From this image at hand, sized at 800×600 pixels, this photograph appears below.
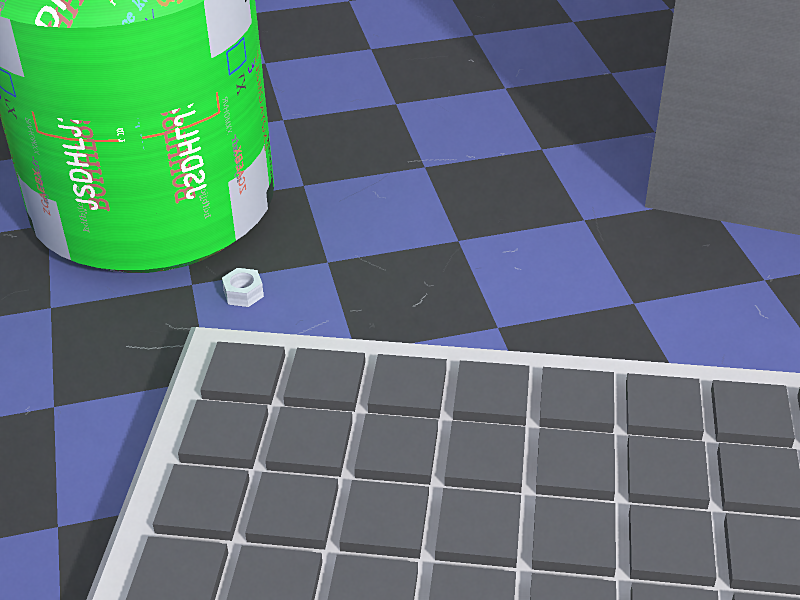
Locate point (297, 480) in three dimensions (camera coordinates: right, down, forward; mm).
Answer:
(-21, 37, 246)

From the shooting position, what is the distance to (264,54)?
0.414 meters

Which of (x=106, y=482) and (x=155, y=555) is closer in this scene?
(x=155, y=555)

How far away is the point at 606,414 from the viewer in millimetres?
259

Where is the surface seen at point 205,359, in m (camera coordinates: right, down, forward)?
(-0.046, 0.014, 0.279)

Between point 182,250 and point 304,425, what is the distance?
0.260 feet

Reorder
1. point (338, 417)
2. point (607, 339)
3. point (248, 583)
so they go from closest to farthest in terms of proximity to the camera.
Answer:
point (248, 583) → point (338, 417) → point (607, 339)

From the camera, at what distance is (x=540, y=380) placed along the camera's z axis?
0.272 m

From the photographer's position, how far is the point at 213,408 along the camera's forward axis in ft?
0.861

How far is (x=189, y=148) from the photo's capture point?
298 mm

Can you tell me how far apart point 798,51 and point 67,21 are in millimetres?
178

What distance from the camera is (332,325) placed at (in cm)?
30.8

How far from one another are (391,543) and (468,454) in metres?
0.028

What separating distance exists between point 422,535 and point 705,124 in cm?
14.8

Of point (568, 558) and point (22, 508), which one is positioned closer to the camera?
point (568, 558)

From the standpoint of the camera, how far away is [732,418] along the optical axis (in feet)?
0.846

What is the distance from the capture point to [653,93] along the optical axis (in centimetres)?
39.1
